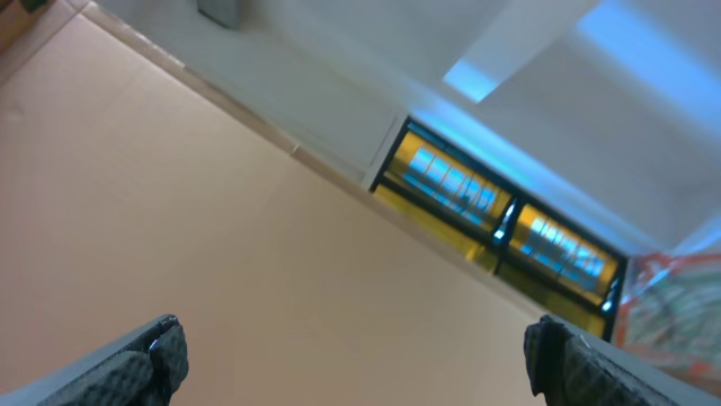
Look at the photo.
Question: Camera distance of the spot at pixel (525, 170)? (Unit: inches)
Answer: 111.3

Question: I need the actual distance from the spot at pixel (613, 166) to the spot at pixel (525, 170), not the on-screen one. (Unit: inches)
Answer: 22.4

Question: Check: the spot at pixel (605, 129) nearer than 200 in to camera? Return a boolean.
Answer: True

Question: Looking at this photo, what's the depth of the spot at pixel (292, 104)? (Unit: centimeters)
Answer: 261.1

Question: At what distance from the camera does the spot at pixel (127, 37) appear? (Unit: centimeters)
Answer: 72.2

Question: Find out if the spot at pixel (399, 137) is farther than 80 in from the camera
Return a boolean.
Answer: True

